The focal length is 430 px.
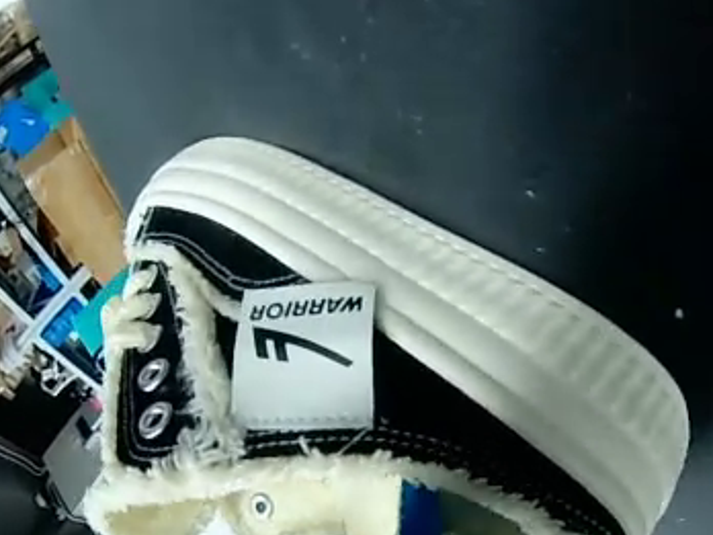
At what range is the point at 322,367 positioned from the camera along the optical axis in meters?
0.097

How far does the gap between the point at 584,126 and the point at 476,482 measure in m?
0.071

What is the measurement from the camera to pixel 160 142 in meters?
0.234

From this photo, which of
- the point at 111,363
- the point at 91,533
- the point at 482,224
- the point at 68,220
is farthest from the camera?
the point at 91,533

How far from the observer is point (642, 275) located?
7.4 centimetres

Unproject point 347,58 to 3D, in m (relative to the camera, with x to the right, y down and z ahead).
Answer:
(-0.004, -0.052, 0.097)

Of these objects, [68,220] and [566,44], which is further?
[68,220]

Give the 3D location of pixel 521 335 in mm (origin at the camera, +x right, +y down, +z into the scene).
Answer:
(36, 14, 89)

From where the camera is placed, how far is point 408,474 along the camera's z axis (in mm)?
80

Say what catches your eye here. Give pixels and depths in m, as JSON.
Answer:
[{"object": "shoe", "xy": [427, 396], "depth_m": 0.089}]

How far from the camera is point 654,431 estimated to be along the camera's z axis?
7.4 cm

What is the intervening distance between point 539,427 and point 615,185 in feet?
0.166

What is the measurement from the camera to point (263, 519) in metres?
0.138

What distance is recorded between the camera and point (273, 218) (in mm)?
130

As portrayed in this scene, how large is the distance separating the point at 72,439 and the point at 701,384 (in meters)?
3.835

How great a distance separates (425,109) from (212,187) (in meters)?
0.085

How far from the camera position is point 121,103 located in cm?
23.9

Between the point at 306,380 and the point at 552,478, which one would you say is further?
the point at 306,380
